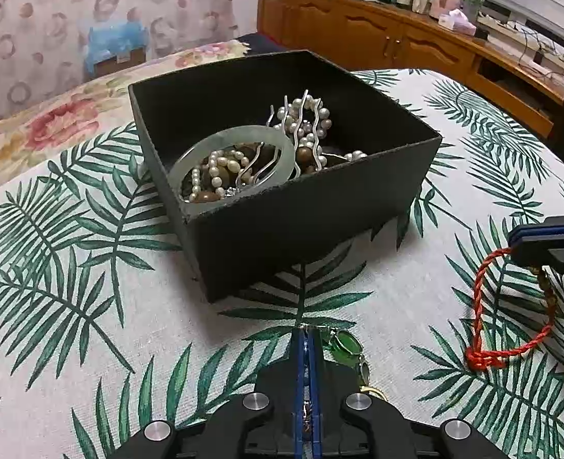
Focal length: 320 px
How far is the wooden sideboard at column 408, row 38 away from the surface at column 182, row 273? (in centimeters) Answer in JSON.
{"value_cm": 143.8}
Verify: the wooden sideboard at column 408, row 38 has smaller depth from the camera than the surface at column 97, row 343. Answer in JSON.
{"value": false}
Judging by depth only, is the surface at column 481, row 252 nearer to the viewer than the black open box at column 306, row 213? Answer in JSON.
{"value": false}
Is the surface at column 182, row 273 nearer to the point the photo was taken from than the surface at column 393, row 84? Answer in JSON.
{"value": true}
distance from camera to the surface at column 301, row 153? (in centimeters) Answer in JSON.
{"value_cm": 17.9}
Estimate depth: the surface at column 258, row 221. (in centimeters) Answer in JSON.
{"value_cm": 11.0}
